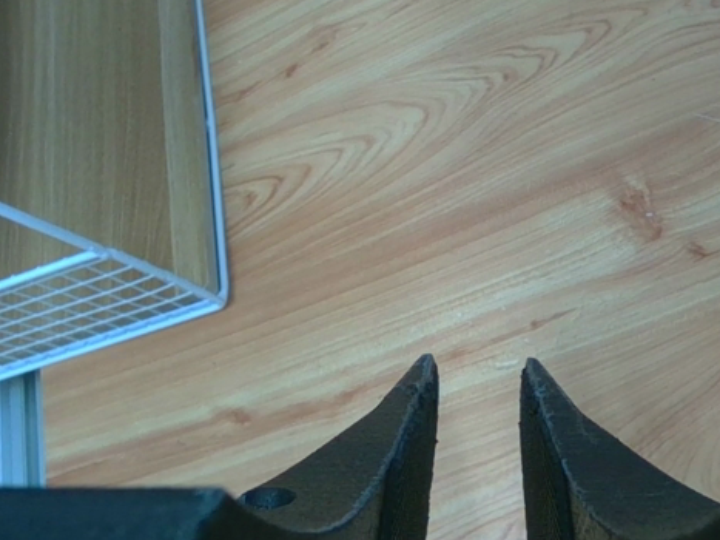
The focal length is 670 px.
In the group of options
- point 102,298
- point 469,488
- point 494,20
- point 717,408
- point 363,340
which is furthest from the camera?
point 102,298

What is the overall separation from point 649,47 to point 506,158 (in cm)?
8.7

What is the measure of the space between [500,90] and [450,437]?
17.1 centimetres

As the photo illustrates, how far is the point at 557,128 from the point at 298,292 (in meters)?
0.149

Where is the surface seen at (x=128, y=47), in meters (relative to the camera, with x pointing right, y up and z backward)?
(-0.134, 0.132, -0.428)

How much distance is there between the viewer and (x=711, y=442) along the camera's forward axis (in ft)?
0.781

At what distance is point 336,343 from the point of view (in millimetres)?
322

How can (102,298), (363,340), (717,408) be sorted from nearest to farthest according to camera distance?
1. (717,408)
2. (363,340)
3. (102,298)

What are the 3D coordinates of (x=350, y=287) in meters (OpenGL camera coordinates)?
(-0.003, -0.009, -0.328)

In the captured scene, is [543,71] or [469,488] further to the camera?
[543,71]

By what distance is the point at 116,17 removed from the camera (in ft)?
1.447

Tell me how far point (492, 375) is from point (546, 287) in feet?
0.150

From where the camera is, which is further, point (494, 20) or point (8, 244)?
point (8, 244)

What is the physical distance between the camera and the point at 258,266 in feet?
1.163

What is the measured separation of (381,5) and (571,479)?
0.345m

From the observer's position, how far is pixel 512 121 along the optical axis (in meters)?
0.320

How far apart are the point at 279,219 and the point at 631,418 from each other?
7.94 inches

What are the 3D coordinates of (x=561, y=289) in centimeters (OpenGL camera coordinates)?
(8.9, -0.8, -28.3)

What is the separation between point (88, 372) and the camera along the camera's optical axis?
0.378 m

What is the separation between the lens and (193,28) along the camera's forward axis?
1.368 ft

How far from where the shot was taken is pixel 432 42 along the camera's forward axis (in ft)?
1.165

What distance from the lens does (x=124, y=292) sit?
363mm

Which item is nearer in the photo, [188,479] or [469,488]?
[469,488]
